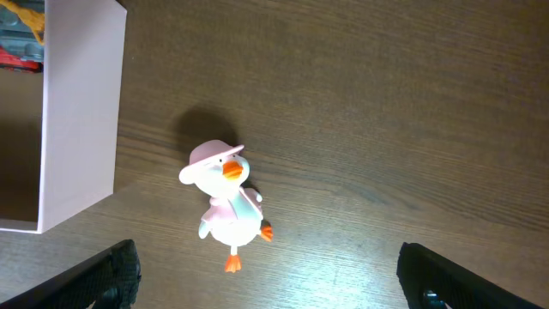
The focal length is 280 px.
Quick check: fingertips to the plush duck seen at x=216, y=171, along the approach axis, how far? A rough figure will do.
0.15 meters.
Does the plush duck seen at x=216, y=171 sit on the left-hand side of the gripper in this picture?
Yes.
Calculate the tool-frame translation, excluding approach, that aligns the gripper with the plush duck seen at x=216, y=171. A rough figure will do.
0.05 meters left; 0.05 meters down.
